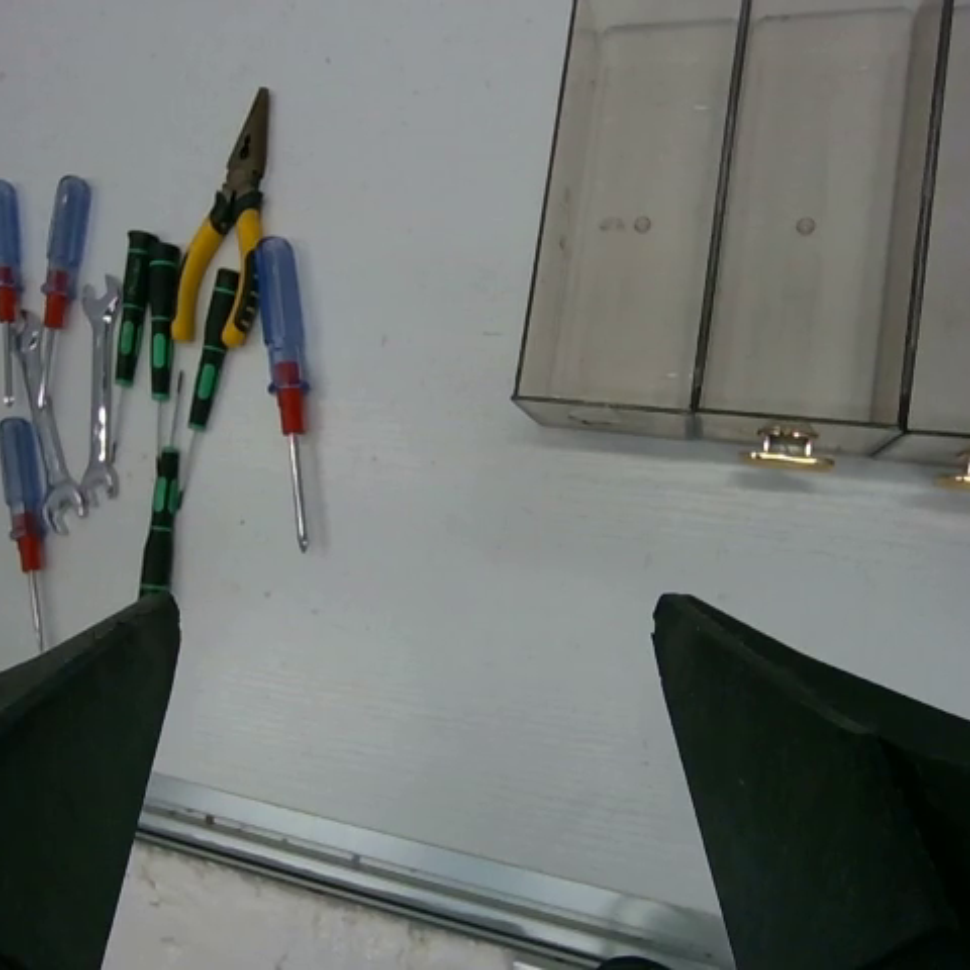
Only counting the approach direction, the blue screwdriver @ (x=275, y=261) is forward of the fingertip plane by 32.6 cm.
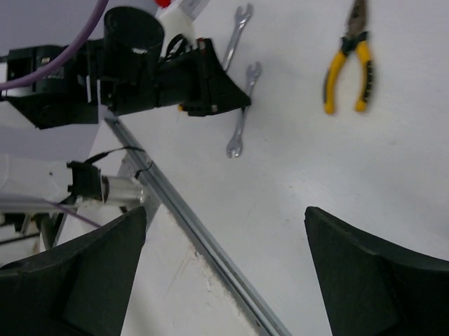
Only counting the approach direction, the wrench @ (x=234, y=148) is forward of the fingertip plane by 24.6 cm.
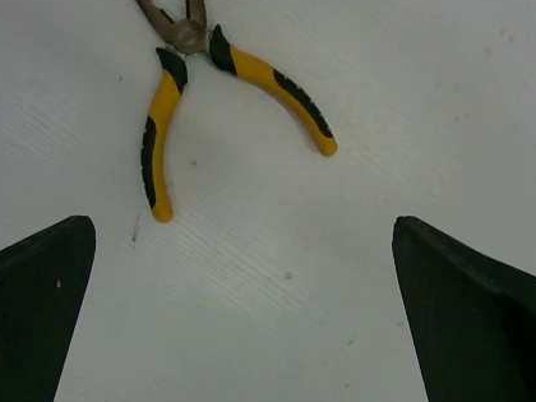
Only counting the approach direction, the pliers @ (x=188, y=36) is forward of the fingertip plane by 13.9 cm.
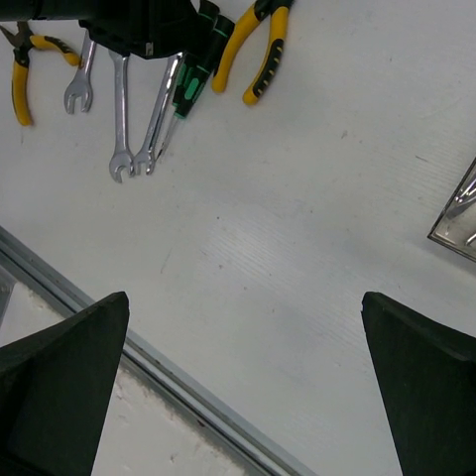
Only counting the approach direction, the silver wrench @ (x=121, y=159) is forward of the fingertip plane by 25.8 cm.
